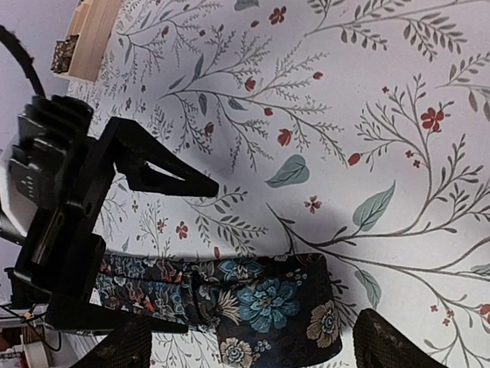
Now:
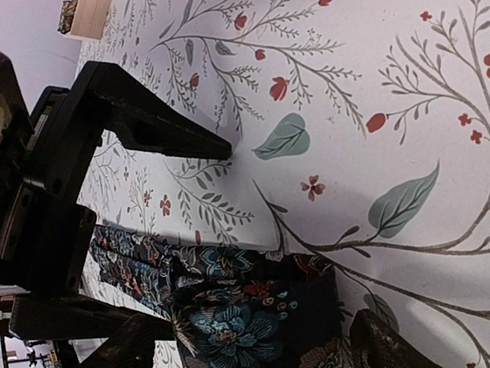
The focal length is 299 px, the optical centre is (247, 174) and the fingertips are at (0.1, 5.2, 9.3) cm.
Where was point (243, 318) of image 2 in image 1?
[275, 286]
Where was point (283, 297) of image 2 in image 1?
[298, 271]
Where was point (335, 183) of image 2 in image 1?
[329, 200]
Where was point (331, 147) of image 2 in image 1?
[324, 176]
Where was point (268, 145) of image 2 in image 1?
[277, 177]
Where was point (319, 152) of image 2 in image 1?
[317, 180]
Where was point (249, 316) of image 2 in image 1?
[279, 285]
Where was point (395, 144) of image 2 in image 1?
[367, 171]
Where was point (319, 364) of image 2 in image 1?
[323, 317]
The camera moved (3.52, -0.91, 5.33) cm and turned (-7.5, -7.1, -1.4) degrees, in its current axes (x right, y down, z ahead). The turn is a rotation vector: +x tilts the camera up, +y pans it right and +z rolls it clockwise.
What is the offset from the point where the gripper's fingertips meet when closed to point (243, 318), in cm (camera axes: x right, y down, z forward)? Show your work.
Match in image 1: (275, 286)
Lens distortion: large, but it mostly cancels out here
Corrected for the turn = (275, 286) rotated by (7.5, 7.1, 1.4) degrees = (309, 246)
Parallax in y = 246 − 318 = -72 px
Pixels from centre = 246 − 174 = 72 px
Depth = (focal length × move down − pixels from centre × move ahead) ÷ parallax = (299 × (-0.91) − 72 × 5.33) ÷ (-72) = (-272.09 − 383.76) ÷ (-72) = -655.85 ÷ (-72) = 9.1 cm
Right of the camera ≈ -0.2 cm
Down from the camera ≈ 4.8 cm
From the fingertips = (right, down, depth) − fingertips = (-0.2, 4.8, 9.1) − (0.1, 5.2, 9.3) = (-0.3, -0.4, -0.2) cm
Would the fingertips close on that exact spot? yes
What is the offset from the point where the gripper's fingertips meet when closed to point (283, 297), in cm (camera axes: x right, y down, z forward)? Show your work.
Match in image 1: (298, 271)
Lens distortion: small
Corrected for the turn = (298, 271) rotated by (7.5, 7.1, 1.4) degrees = (333, 233)
Parallax in y = 233 − 297 = -64 px
Pixels from centre = 233 − 174 = 59 px
Depth = (focal length × move down − pixels from centre × move ahead) ÷ parallax = (299 × (-0.91) − 59 × 5.33) ÷ (-64) = (-272.09 − 314.47) ÷ (-64) = -586.56 ÷ (-64) = 9.2 cm
Right of the camera ≈ 1.1 cm
Down from the camera ≈ 4.0 cm
From the fingertips = (right, down, depth) − fingertips = (1.1, 4.0, 9.2) − (0.1, 5.2, 9.3) = (1.0, -1.2, -0.1) cm
Would the fingertips close on that exact spot? maybe
